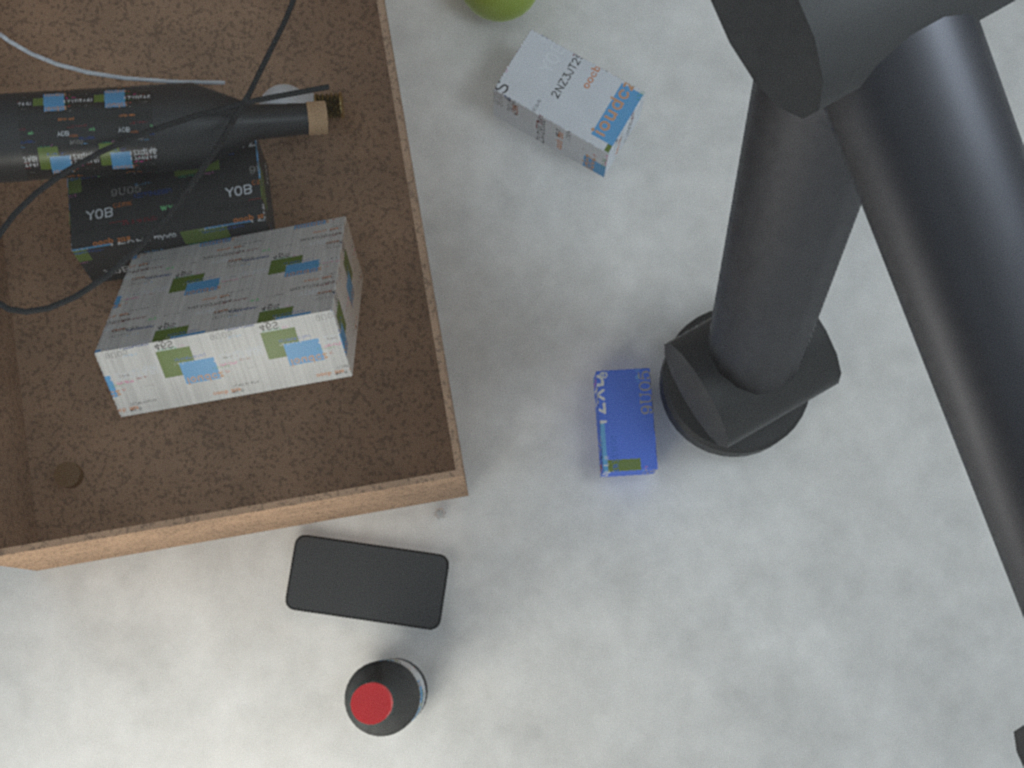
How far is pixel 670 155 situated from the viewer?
1374 mm

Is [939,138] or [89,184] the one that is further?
[89,184]

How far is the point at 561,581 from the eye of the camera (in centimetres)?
130.3

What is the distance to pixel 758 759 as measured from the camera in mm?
1276

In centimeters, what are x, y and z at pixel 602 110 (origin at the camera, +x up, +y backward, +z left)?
(25.1, -131.0, -8.3)

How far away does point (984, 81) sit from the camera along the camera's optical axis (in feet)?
2.148

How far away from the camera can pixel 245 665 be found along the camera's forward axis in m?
1.289

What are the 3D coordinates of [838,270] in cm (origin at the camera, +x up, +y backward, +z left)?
(10.8, -135.5, -31.0)

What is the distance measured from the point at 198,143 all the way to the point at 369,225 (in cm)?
19.2

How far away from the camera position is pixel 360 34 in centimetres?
139.1

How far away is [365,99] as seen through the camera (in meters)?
1.379

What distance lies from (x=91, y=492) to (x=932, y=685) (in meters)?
0.786

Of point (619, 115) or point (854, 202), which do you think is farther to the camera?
point (619, 115)

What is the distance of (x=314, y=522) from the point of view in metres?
1.309

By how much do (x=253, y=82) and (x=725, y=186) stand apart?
454 millimetres

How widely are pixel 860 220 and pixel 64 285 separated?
75.9 centimetres

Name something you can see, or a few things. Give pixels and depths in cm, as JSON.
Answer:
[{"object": "bottle", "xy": [123, 112], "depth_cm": 121.7}]
